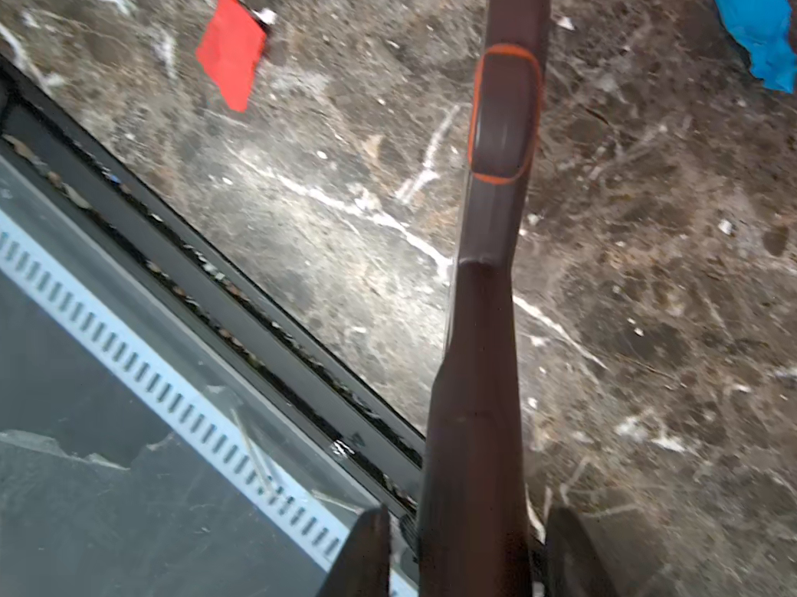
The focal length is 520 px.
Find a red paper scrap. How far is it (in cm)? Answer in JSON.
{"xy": [230, 48], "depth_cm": 34.5}
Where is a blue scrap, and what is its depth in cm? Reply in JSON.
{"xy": [751, 1], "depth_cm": 28.5}
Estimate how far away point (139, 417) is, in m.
0.39
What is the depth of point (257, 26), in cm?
33.9
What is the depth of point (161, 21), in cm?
35.0
